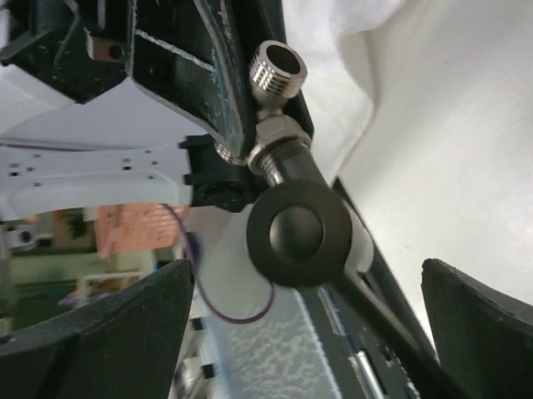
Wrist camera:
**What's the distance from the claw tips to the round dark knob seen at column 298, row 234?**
I'd put it at 5.0 cm.

